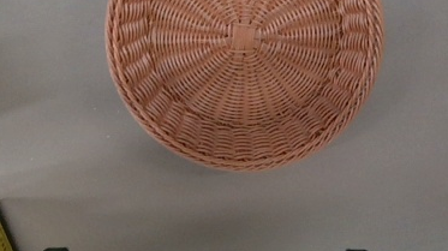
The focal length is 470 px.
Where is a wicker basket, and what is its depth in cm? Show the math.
Position in the image: (246, 25)
Edge pixels: (106, 31), (382, 31)
Span in pixels = 382 - 106 = 276 px
Actual span ~ 28.8 cm
Depth = focal length * actual span / span in pixels = 470 * 28.8 / 276 = 49.0 cm
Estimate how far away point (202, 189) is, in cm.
60.0
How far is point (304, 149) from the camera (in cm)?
52.5
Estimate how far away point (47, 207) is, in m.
0.61
